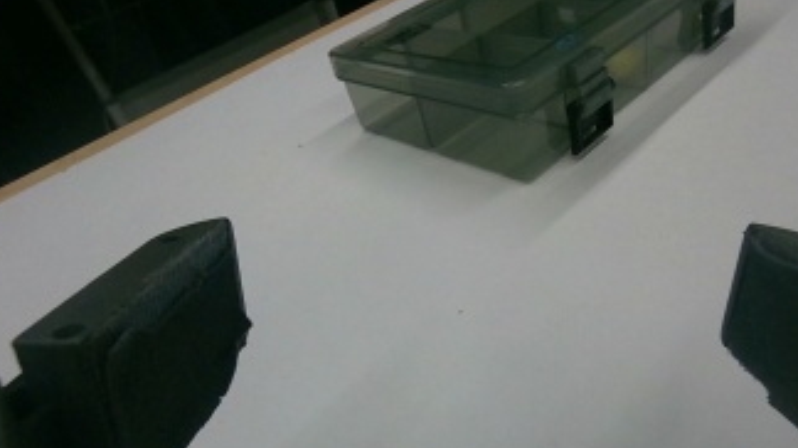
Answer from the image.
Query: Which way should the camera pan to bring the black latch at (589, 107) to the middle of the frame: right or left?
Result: right
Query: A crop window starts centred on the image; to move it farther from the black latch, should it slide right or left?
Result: left
